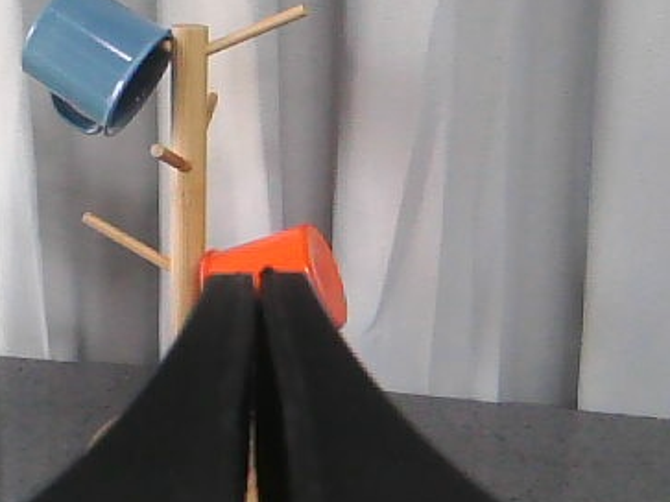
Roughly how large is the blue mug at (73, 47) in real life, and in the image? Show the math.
Real size ≈ 8.1 cm
Endpoints: (33, 23), (148, 94)
Size in the image = √((148 − 33)² + (94 − 23)²) = 135 px
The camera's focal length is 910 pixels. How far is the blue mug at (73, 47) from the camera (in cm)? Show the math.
Distance = focal length × real size / size in the image = 910 × 8.1 / 135 = 54.6 cm
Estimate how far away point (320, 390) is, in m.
0.082
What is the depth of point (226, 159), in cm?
66.4
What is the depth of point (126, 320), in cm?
74.7
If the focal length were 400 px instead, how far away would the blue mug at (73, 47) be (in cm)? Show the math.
Distance = focal length × real size / size in the image = 400 × 8.1 / 135 = 24.0 cm
